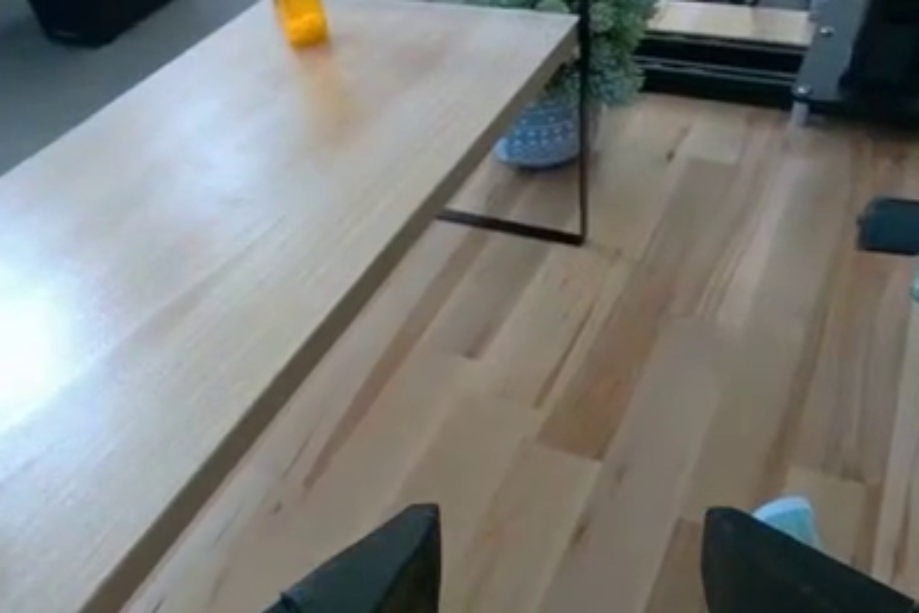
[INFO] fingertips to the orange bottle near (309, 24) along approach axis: 34.2 cm
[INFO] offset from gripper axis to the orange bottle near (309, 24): left: 12.1 cm, up: 11.3 cm
